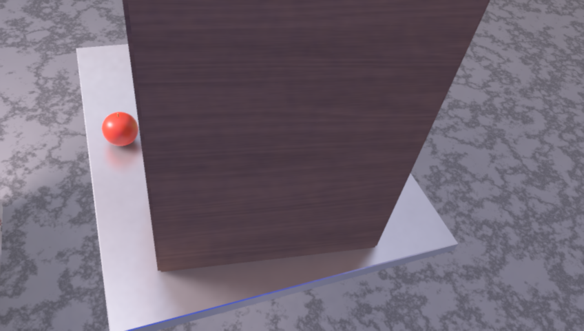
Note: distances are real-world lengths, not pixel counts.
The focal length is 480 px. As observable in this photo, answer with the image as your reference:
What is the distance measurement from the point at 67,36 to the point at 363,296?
1903mm

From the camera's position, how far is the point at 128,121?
3.544 ft

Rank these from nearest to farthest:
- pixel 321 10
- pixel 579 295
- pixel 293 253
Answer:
pixel 321 10 < pixel 293 253 < pixel 579 295

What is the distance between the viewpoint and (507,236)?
189.7cm

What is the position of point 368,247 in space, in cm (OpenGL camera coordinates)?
(15.9, -17.2, -101.2)

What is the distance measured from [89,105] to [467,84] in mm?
2020

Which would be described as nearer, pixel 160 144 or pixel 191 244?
pixel 160 144

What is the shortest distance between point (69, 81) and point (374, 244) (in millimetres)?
1743

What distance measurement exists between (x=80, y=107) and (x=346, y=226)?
156.8 centimetres

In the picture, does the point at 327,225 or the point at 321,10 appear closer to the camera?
the point at 321,10

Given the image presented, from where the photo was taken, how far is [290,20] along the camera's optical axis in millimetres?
573

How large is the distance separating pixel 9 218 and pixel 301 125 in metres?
1.390

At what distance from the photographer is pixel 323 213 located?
883mm

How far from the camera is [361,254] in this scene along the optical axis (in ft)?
3.279

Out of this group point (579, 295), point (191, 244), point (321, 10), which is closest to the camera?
point (321, 10)

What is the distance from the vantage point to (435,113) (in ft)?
2.453

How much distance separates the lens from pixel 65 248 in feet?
5.274

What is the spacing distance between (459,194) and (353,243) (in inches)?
46.54

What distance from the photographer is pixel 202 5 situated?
1.757 ft

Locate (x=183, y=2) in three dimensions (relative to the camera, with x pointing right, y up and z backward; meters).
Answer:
(-0.118, 0.178, -0.528)

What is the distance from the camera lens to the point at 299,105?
67.5 centimetres

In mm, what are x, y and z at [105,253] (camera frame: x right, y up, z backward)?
(-356, -168, -924)
